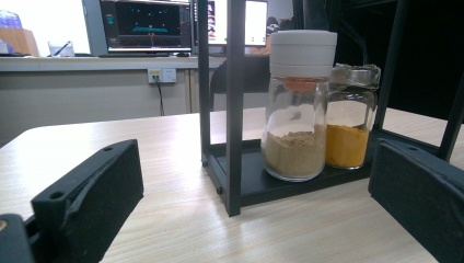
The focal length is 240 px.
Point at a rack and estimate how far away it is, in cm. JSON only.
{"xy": [246, 187], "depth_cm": 25.9}
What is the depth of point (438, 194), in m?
0.063
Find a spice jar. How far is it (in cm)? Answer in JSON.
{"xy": [302, 47], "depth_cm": 21.1}
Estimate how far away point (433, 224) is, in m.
0.064
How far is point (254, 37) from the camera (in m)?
2.032
